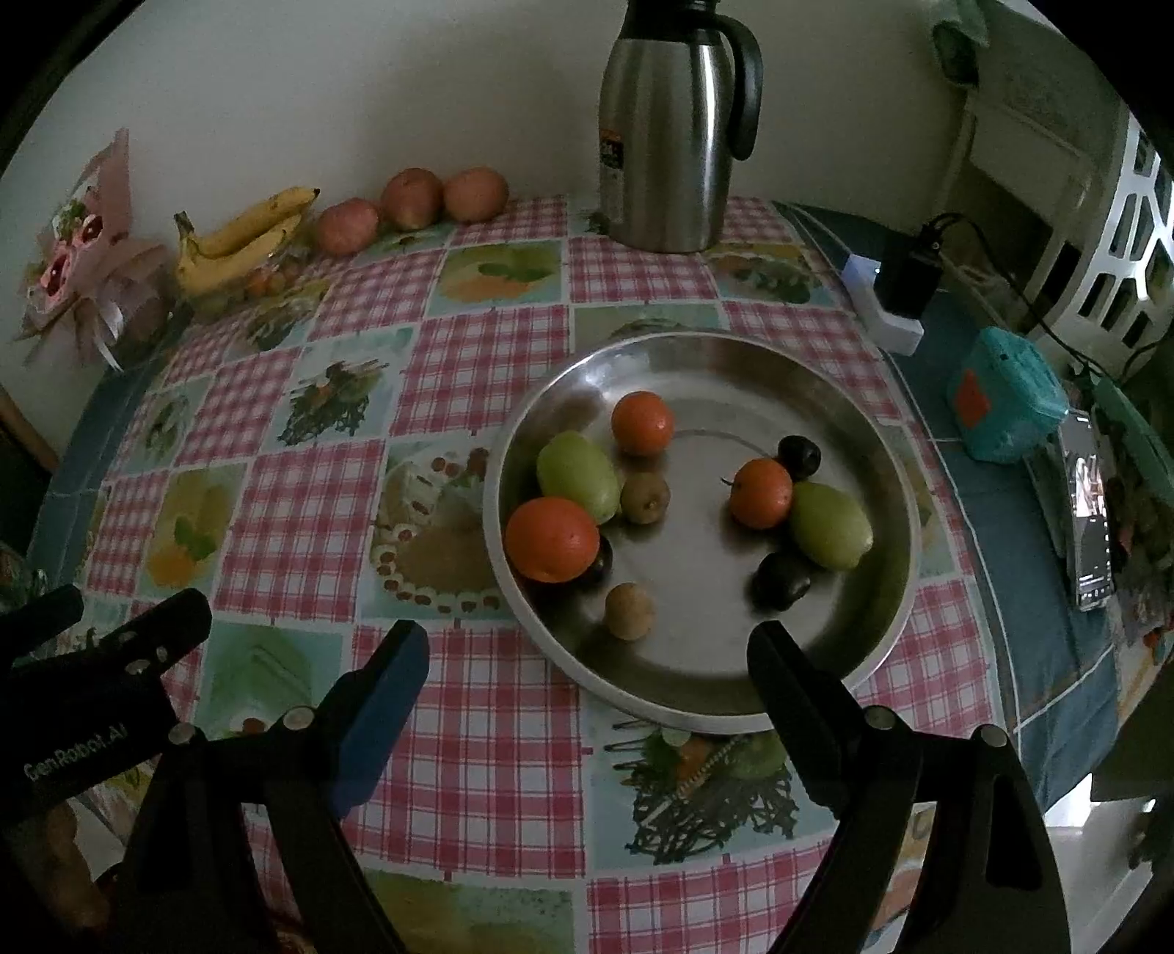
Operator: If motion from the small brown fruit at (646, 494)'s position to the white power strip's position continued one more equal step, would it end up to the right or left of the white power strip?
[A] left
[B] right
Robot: B
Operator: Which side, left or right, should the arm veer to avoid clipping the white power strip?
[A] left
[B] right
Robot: A
